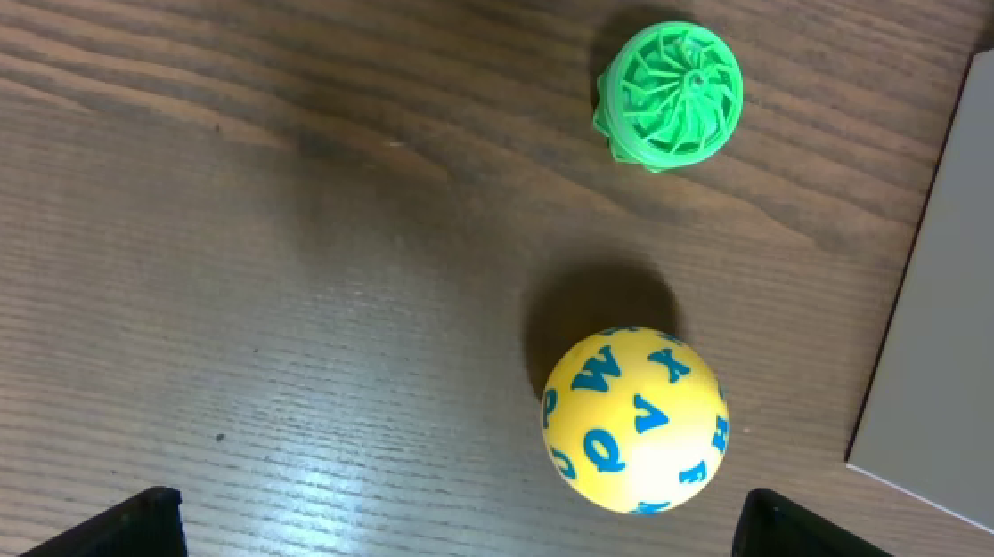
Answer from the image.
With respect to the picture, does the yellow ball head down or up to reach the green toy? Answer in JSON. Answer: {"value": "up"}
Is the yellow ball too wide for a parallel gripper with a 10 centimetres stroke? Answer in JSON. Answer: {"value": false}
Should the green toy be moved right or left so that it lands in the horizontal middle of the photo? Answer in JSON. Answer: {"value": "left"}
